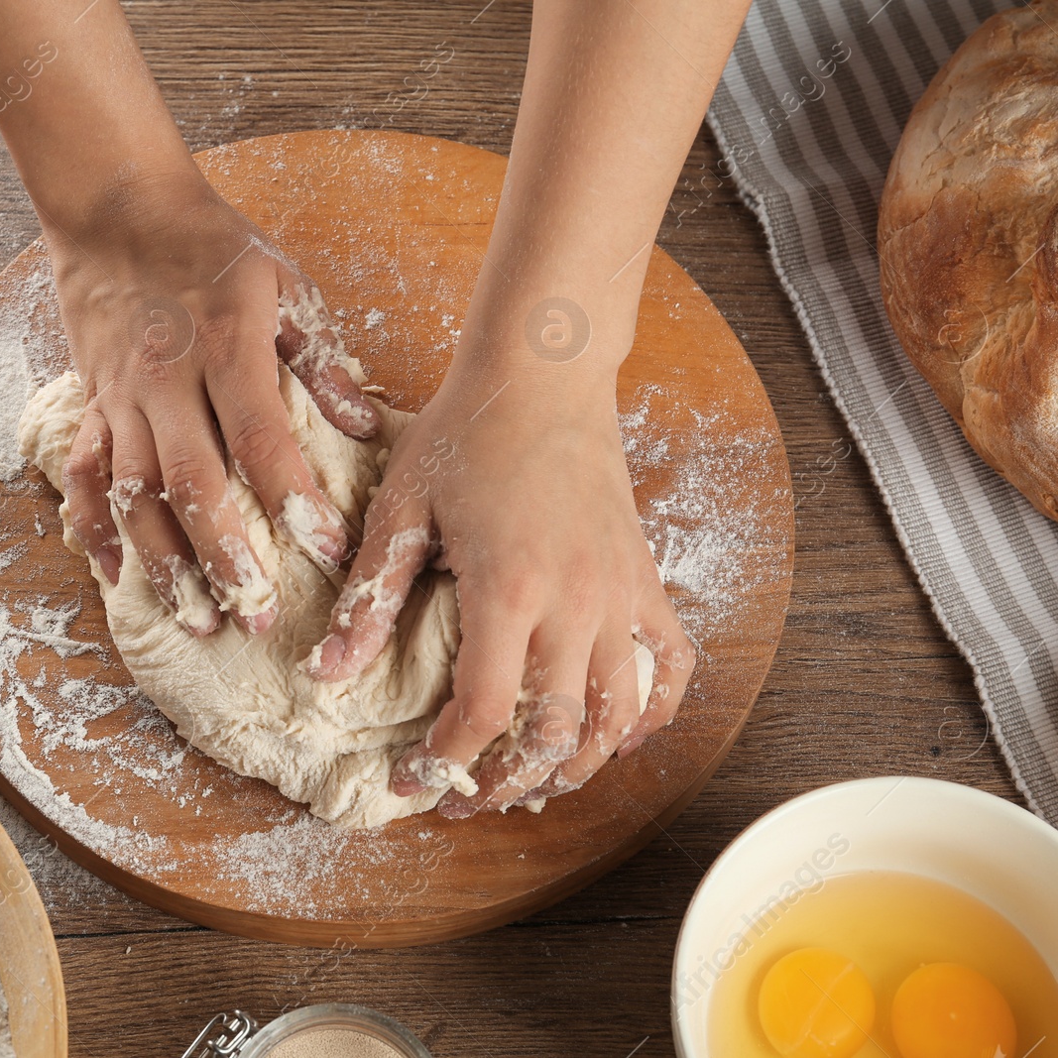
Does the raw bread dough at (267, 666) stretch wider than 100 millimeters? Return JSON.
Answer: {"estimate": true}
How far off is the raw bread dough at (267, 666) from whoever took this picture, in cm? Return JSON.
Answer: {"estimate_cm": 68}
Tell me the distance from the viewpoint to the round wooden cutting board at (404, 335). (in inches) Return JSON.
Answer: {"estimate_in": 31}
